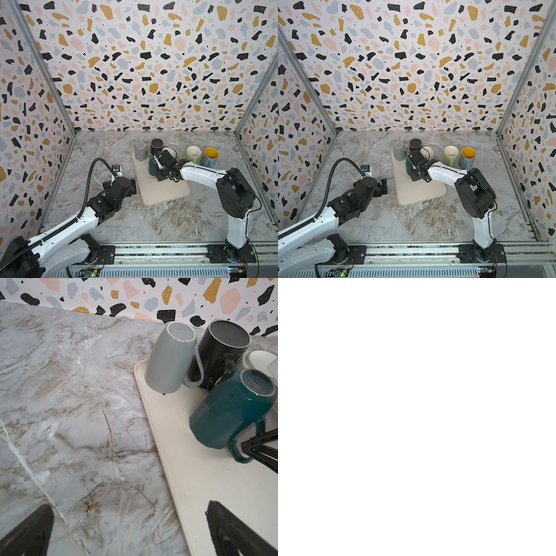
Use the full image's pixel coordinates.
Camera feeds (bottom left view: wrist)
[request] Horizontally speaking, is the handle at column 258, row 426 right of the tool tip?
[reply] Yes.
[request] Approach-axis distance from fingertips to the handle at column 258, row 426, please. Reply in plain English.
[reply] The remaining forward travel before the fingers are even with the handle at column 258, row 426 is 11.6 cm.
